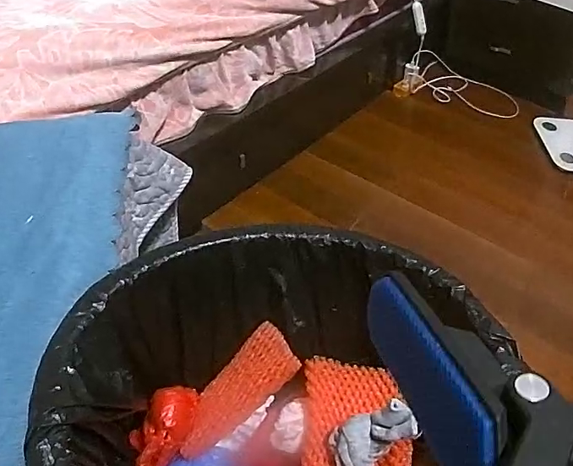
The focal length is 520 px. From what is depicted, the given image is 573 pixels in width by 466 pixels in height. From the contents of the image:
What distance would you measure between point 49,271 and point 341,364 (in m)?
0.271

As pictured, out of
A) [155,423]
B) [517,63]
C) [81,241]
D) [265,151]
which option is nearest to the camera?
[155,423]

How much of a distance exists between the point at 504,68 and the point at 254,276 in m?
1.577

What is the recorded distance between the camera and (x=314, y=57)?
50.19 inches

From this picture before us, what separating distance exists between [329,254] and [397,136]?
113.3 centimetres

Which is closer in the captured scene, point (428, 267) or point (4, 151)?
point (428, 267)

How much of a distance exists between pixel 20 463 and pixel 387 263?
12.71 inches

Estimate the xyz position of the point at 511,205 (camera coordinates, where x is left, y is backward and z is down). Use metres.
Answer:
(-0.602, -1.287, -0.048)

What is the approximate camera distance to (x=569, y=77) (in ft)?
5.042

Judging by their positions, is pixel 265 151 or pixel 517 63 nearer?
pixel 265 151

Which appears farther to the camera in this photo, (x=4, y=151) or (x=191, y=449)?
(x=4, y=151)

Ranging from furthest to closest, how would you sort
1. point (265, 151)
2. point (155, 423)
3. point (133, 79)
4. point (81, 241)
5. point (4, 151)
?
1. point (265, 151)
2. point (133, 79)
3. point (4, 151)
4. point (81, 241)
5. point (155, 423)

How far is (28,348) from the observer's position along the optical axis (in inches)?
14.29

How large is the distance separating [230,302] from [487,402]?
38.6 centimetres

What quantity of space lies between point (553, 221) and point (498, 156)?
0.289m

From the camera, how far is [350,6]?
1320mm

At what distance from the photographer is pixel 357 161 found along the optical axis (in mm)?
1412

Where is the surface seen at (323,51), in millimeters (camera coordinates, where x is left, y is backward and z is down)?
(-108, -1303, -467)

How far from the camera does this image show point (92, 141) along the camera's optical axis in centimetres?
58.2

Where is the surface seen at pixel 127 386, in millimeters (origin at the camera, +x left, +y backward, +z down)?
(115, -374, 121)

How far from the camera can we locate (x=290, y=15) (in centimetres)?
114.1

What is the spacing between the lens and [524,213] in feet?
4.151

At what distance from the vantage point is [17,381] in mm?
340
